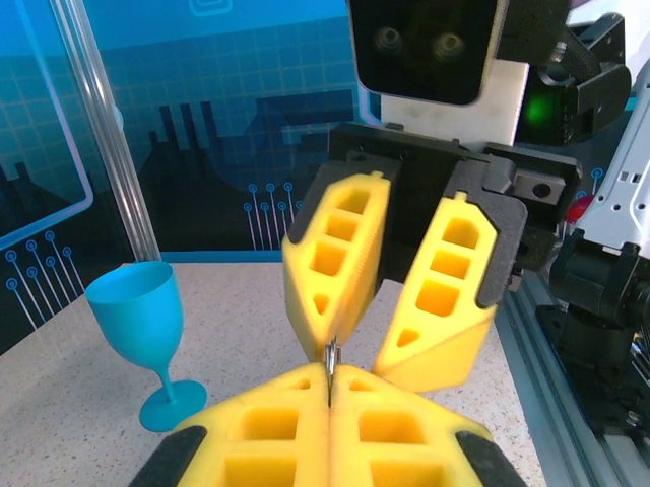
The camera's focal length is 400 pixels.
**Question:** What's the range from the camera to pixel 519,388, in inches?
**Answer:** 16.7 inches or so.

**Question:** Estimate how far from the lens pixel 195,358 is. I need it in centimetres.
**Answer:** Somewhere near 52.3 centimetres.

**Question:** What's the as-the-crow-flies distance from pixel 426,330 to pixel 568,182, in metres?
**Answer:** It's about 0.083 metres.

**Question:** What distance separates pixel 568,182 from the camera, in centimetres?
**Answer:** The depth is 14.0 centimetres.

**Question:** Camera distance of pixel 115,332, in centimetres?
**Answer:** About 36.6 centimetres from the camera.

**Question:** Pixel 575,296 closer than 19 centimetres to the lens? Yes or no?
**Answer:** no

